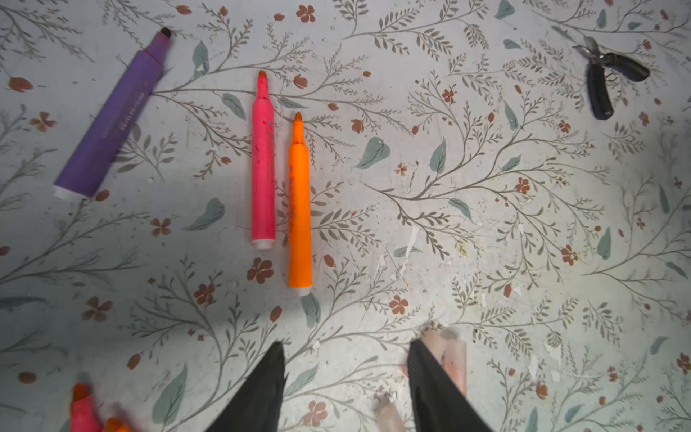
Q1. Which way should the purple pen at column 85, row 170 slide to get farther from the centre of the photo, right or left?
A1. left

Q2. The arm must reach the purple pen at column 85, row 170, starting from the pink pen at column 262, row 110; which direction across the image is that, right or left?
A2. left

